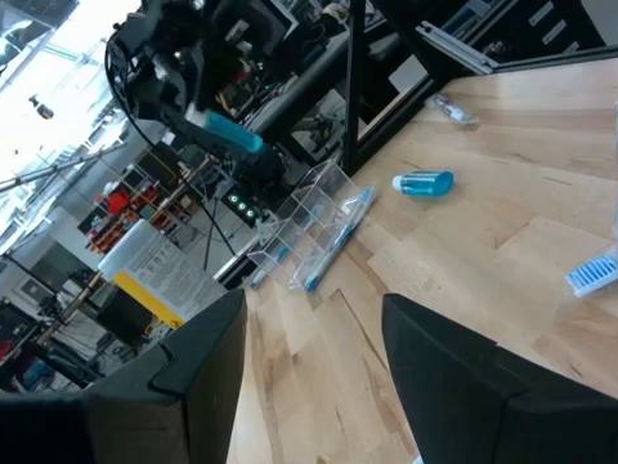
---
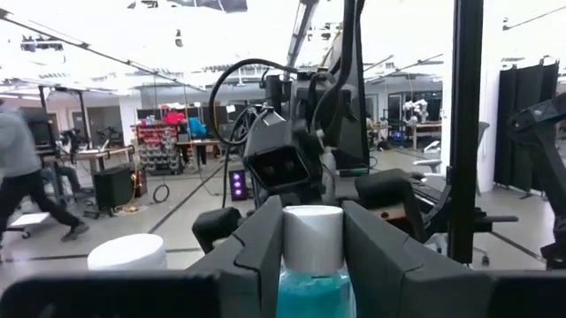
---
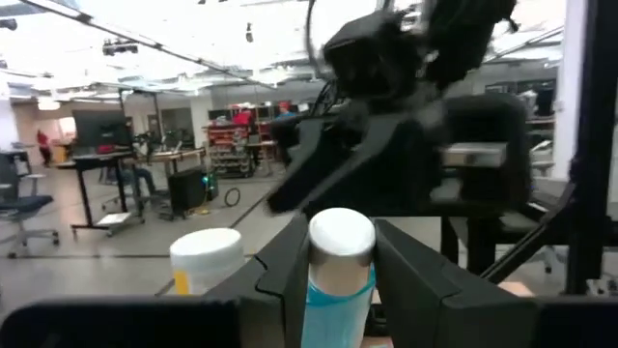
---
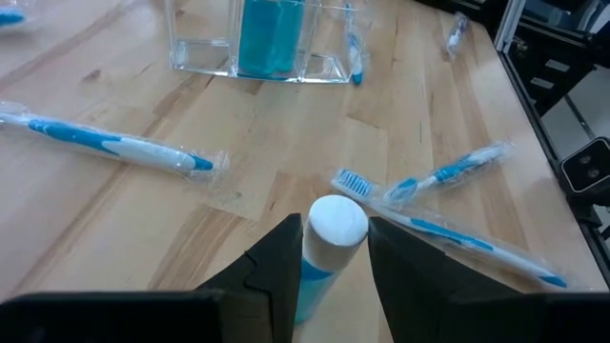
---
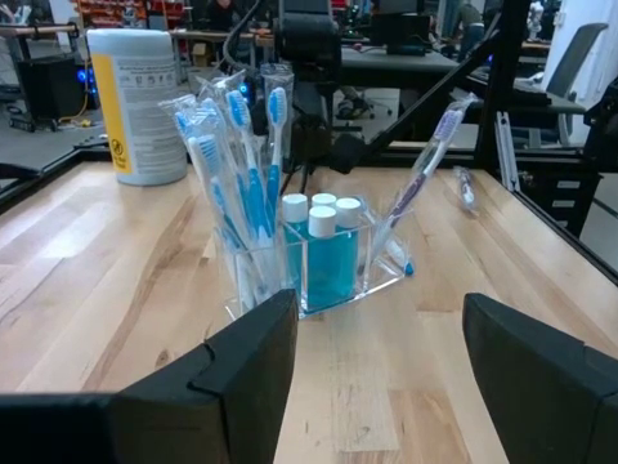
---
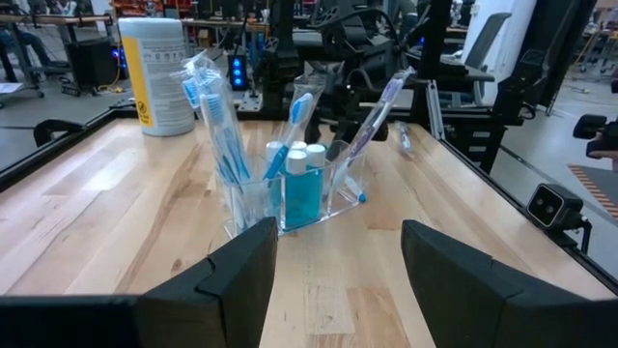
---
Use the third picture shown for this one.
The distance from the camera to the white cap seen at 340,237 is 0.10 metres.
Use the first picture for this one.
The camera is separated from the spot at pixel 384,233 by 0.38 metres.
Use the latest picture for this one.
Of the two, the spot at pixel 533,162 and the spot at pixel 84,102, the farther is the spot at pixel 84,102.
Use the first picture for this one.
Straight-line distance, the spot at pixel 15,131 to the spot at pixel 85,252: 1.22 metres.
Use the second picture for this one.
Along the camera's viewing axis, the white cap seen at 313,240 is 0.09 metres out.
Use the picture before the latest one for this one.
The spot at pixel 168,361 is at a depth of 0.34 metres.
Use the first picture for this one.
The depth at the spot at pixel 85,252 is 3.76 metres.
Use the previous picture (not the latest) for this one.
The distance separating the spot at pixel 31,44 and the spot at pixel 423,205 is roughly 4.48 metres.
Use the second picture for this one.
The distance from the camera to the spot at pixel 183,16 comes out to 4.16 metres.
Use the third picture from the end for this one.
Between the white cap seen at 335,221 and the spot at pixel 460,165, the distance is 0.21 metres.
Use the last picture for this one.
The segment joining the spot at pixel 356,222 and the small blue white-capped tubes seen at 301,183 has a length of 0.10 metres.
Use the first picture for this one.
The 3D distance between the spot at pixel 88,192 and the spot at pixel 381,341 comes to 4.06 metres.
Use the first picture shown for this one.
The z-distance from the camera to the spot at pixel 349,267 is 0.39 metres.
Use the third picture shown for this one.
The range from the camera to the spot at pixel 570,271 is 0.49 metres.
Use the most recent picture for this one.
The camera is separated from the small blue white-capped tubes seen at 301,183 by 0.37 metres.
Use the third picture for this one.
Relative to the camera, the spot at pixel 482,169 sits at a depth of 0.17 metres.
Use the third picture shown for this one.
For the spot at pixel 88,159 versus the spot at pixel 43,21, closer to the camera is the spot at pixel 88,159.
